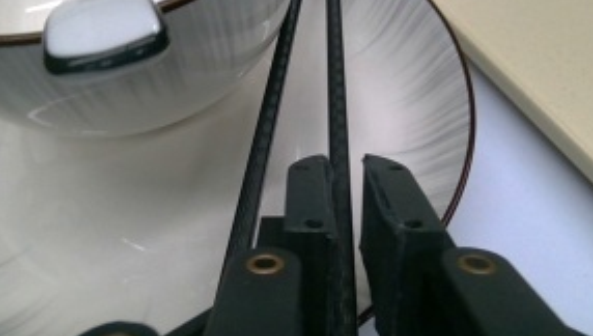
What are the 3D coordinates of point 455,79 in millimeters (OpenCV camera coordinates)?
(48, -27, 136)

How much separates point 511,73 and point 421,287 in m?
0.117

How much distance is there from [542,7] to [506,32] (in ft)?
0.078

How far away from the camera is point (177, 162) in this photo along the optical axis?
15.1 centimetres

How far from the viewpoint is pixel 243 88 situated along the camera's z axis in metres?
0.166

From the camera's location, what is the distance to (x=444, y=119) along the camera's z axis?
5.28 inches

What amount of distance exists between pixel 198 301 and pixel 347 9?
0.121 m

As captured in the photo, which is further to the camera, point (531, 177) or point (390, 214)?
point (531, 177)

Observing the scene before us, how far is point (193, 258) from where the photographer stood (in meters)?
0.134

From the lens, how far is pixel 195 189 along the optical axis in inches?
5.73

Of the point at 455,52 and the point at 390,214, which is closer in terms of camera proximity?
the point at 390,214

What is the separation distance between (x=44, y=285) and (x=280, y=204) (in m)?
0.072

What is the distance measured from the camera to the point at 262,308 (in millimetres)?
61

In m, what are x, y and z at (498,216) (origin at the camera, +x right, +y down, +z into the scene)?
(0.064, 0.016, 0.143)

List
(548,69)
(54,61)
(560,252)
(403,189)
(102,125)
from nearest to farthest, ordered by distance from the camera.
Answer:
1. (54,61)
2. (403,189)
3. (102,125)
4. (560,252)
5. (548,69)

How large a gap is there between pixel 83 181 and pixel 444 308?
4.90 inches

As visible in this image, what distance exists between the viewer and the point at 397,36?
160 mm

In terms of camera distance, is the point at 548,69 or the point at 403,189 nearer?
the point at 403,189

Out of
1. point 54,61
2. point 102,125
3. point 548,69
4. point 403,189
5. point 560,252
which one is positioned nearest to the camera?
point 54,61

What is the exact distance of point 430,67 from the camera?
0.481 feet

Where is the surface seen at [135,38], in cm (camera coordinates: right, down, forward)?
(-2.2, -1.8, 6.2)

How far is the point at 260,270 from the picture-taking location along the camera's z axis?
0.227ft

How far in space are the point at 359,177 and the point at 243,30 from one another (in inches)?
2.22
